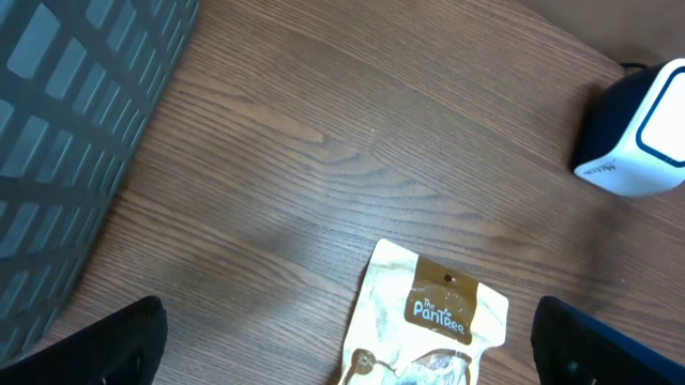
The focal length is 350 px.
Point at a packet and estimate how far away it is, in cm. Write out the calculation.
Location: (429, 317)
Opposite edges: (355, 309), (483, 352)
Apparent size = √((483 - 355)² + (352 - 309)²) = 135 px
Real size ≈ 12.7 cm
Depth = focal length · real size / apparent size = 350 · 12.7 / 135 = 32.9 cm
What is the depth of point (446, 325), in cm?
31.7
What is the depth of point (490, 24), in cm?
39.4
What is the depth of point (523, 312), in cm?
36.6
